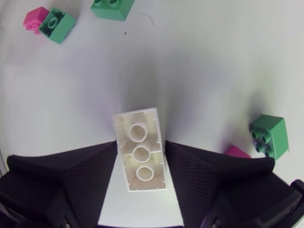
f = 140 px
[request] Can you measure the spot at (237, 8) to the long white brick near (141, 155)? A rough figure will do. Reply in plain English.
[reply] The spot at (237, 8) and the long white brick near (141, 155) sit about 180 mm from each other.
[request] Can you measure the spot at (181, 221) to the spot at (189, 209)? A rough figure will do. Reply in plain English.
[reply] The spot at (181, 221) and the spot at (189, 209) sit about 71 mm from each other.
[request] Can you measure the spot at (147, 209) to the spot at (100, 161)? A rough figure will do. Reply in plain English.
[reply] The spot at (147, 209) and the spot at (100, 161) sit about 82 mm from each other.
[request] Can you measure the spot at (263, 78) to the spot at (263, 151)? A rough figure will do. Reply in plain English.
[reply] The spot at (263, 78) and the spot at (263, 151) sit about 68 mm from each other.
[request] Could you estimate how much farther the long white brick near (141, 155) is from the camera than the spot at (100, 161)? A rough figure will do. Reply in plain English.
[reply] Subtracting the depth of the spot at (100, 161) from that of the long white brick near (141, 155) gives 33 mm.
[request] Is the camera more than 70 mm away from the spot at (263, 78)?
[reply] Yes.
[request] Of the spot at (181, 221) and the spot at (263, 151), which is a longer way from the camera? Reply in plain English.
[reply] Out of the spot at (181, 221) and the spot at (263, 151), the one further from the camera is the spot at (181, 221).
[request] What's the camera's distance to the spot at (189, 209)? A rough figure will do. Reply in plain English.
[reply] From where the picture was taken, the spot at (189, 209) is about 83 mm away.
